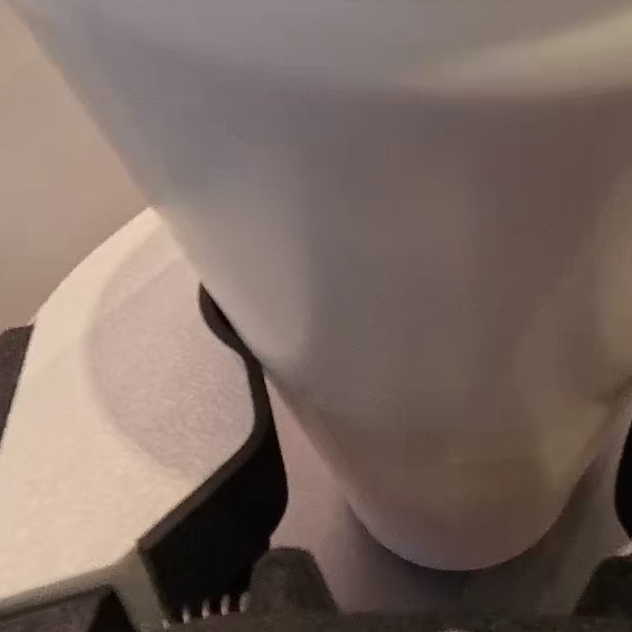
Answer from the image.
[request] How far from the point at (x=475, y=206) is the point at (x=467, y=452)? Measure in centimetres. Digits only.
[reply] 5.1
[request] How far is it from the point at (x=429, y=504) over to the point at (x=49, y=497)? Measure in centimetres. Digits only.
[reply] 5.7
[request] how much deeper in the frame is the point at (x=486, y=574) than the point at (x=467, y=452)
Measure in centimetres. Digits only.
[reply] 9.7
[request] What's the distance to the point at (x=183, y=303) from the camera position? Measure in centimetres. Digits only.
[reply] 9.7
